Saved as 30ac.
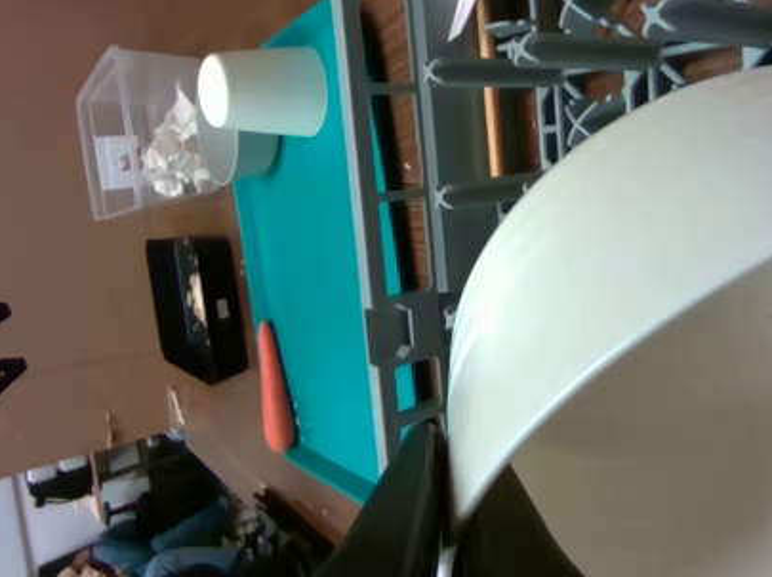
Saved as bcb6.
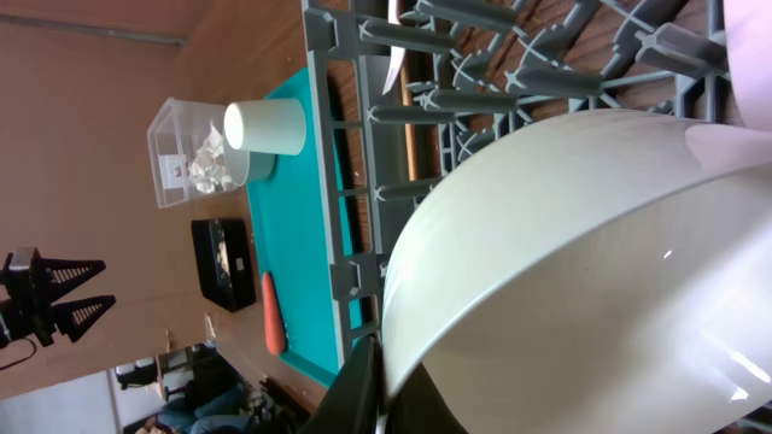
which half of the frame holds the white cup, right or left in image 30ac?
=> left
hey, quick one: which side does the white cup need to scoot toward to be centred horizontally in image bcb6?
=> right
